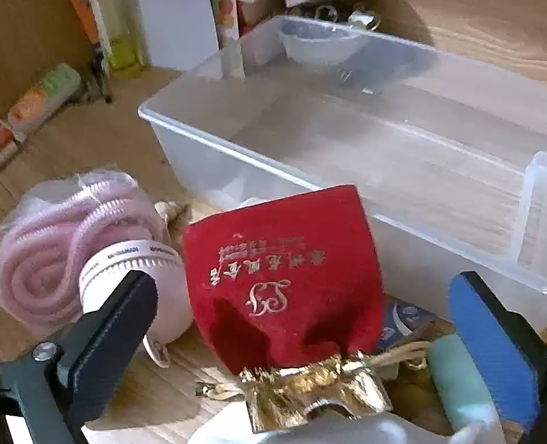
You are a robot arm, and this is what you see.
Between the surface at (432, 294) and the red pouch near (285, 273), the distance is 9 cm.
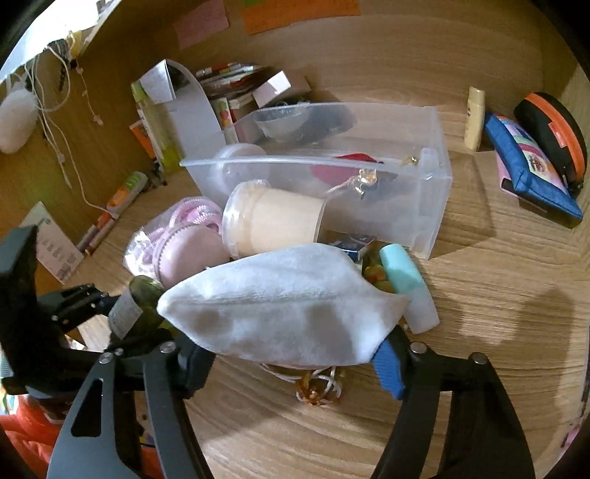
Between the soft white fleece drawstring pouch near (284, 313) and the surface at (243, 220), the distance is 8 cm.
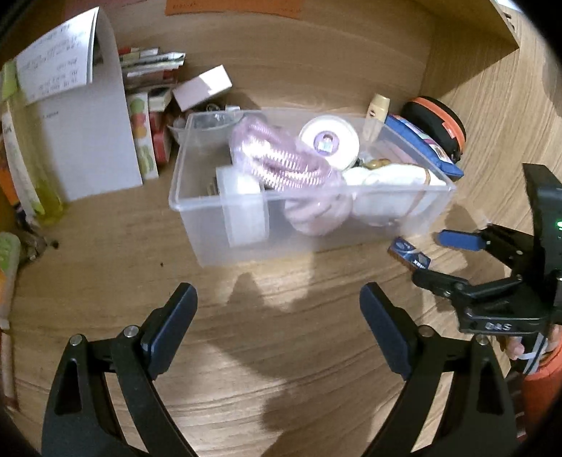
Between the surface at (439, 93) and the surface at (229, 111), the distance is 44 cm.
